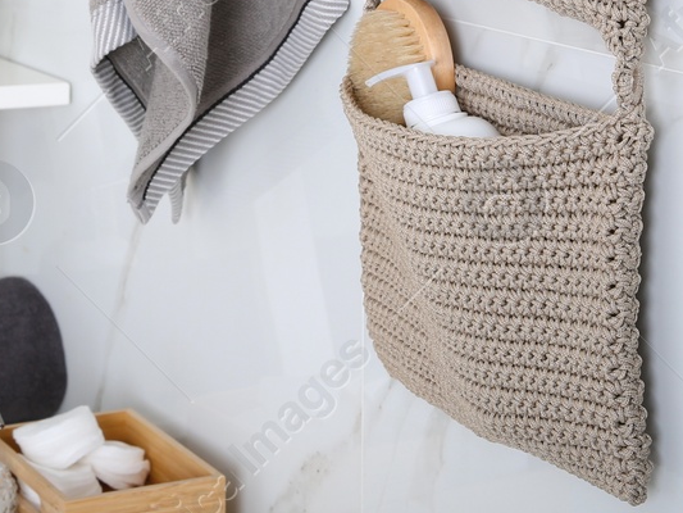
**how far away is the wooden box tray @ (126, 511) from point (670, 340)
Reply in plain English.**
The segment joining point (670, 340) and the wooden box tray @ (126, 511) has a length of 49 cm.

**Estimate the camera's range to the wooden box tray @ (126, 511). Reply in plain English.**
The camera sees the wooden box tray @ (126, 511) at a depth of 174 cm.

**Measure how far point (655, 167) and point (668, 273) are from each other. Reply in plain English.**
The 3D distance between point (655, 167) and point (668, 273) comes to 6 cm.

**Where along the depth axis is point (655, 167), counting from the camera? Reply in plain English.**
Point (655, 167) lies at roughly 143 cm from the camera.

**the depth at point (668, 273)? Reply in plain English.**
The image puts point (668, 273) at a depth of 143 cm.

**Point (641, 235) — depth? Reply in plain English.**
Looking through the camera, point (641, 235) is about 142 cm away.

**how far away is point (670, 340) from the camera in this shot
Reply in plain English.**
From the lens, point (670, 340) is about 143 cm away.

